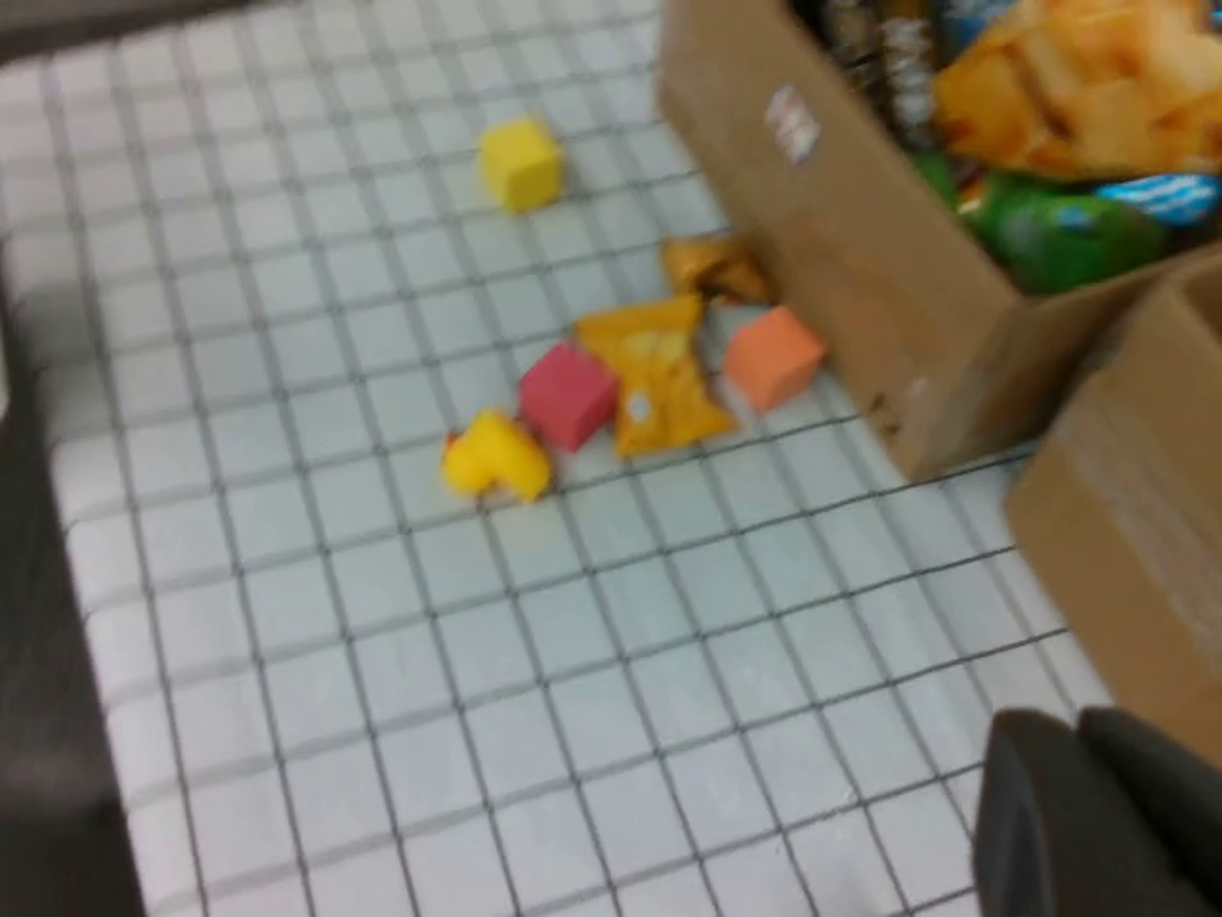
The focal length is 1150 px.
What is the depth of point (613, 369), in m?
0.599
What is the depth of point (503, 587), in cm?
55.4
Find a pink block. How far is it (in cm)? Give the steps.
Pixel: (566, 392)
Edges: (535, 428), (600, 363)
Span in the image = sqrt((600 - 535)^2 + (428 - 363)^2) = 92 px
True span: about 4.6 cm
Distance = focal length * true span / span in the image = 1150 * 4.6 / 92 = 57.5 cm
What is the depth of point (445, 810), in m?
0.501
